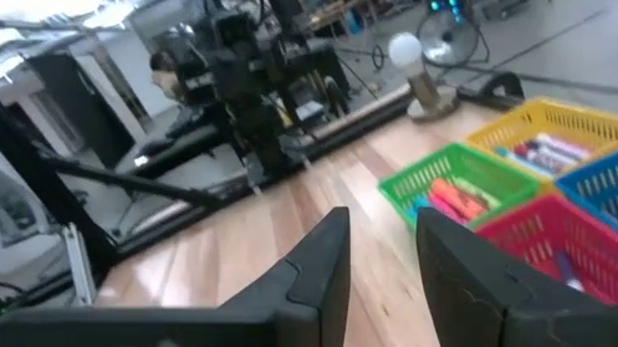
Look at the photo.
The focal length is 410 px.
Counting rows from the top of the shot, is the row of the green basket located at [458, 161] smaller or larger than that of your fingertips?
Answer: Smaller
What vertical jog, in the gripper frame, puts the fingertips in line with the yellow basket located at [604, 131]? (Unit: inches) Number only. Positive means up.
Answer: -3
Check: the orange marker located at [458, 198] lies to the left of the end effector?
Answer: No
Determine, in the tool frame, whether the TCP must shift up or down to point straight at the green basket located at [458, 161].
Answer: down
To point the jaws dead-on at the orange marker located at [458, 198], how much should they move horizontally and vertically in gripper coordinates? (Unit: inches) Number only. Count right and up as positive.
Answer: (4, -6)
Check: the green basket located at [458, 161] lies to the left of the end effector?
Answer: No
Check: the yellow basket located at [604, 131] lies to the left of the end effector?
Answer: No
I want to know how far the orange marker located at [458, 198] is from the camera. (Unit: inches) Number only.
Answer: 17
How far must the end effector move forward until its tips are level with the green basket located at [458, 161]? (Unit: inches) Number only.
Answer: 14
